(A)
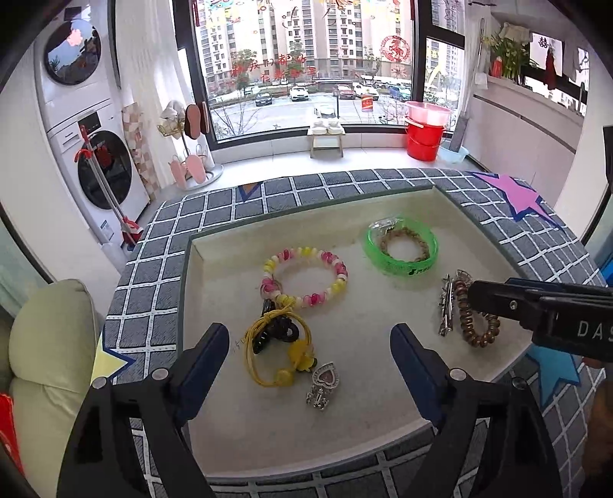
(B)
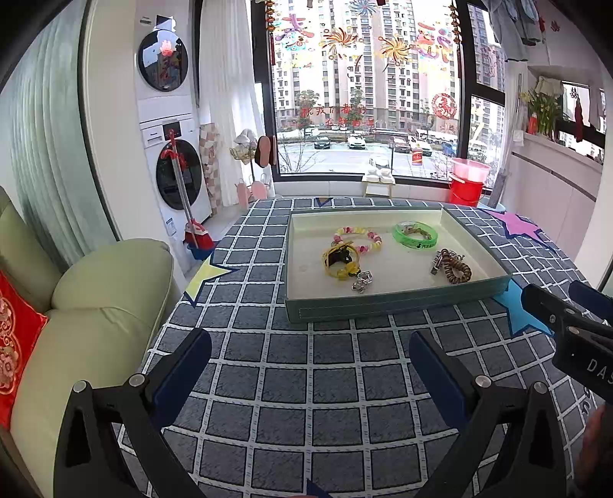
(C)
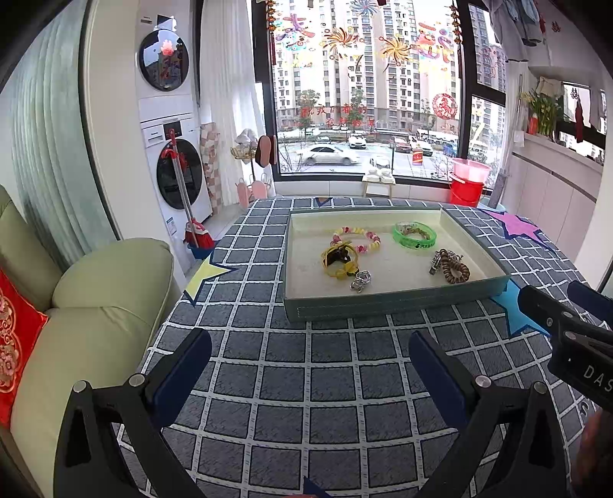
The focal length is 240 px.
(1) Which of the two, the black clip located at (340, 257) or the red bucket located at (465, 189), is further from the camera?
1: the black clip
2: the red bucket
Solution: 2
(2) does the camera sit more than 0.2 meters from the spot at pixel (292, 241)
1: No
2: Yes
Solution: 2
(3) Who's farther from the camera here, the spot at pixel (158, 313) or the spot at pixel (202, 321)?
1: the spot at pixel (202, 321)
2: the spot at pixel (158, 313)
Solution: 2
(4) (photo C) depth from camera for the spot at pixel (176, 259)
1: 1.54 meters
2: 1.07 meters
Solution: 2
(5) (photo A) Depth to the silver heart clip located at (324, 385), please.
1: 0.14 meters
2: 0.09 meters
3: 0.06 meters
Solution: 1
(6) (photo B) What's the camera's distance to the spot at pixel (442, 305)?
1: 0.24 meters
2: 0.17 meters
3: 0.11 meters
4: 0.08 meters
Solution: 1
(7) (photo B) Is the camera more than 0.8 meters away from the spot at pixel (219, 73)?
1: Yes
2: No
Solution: 1
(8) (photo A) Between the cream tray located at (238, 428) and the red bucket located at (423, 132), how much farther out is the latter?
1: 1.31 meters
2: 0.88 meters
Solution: 1
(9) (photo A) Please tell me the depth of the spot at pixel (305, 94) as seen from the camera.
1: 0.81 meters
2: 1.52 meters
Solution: 2
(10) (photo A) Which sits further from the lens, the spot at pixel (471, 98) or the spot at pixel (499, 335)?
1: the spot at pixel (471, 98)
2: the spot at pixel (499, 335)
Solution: 1
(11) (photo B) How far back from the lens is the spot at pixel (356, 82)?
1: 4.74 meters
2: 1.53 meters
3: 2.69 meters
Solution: 2
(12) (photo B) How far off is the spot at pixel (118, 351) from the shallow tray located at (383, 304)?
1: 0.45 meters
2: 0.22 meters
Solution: 1
